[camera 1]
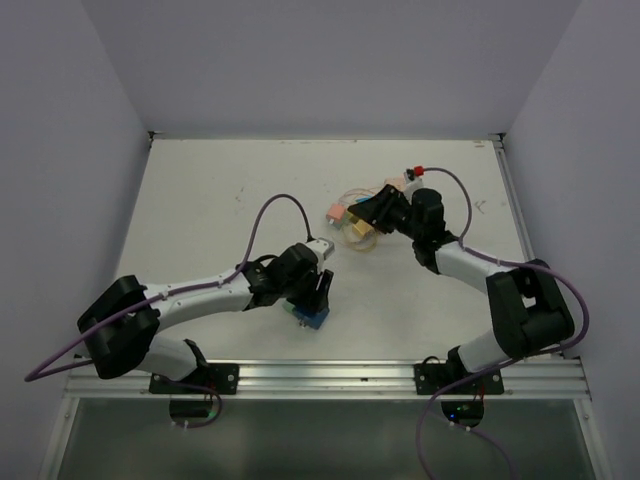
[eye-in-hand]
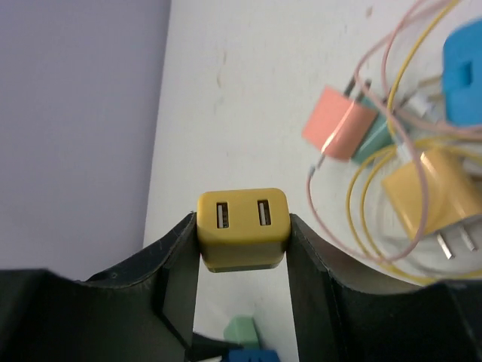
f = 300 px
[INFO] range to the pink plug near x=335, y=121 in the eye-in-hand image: 8.3in
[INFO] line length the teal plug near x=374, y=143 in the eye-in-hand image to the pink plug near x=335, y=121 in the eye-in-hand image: 1.4in
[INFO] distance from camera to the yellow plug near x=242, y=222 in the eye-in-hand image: 4.9in
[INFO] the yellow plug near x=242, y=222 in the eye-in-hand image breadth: 1.5in
